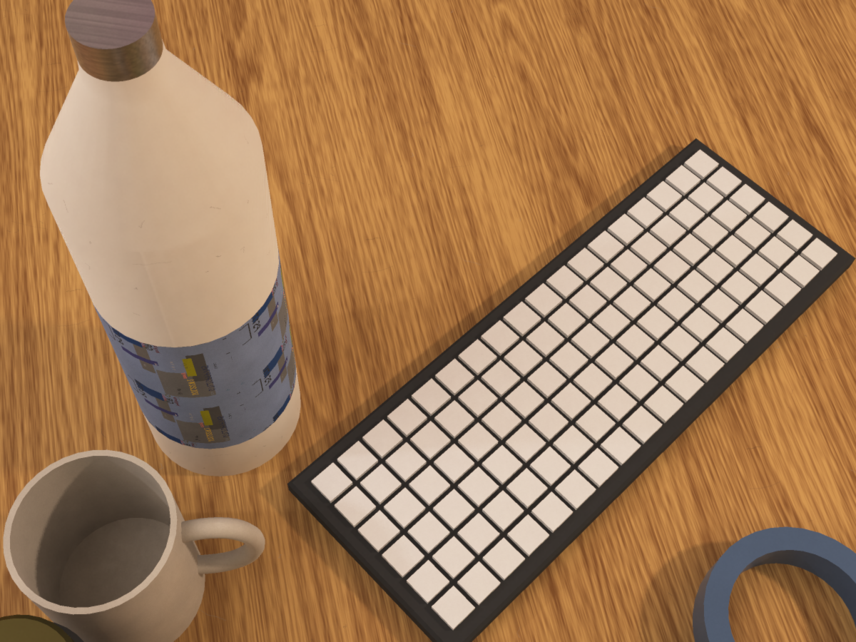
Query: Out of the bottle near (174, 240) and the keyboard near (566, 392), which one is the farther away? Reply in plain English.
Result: Measured from the camera, the farther of the bottle near (174, 240) and the keyboard near (566, 392) is the keyboard.
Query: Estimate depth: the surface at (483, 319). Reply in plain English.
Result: Along the camera's viewing axis, the surface at (483, 319) is 66.3 centimetres out.
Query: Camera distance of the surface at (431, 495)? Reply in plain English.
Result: The camera is separated from the surface at (431, 495) by 60.3 centimetres.
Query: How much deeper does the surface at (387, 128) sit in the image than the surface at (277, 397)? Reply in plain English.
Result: The additional distance from the camera to the surface at (387, 128), beyond the surface at (277, 397), is 17.0 centimetres.
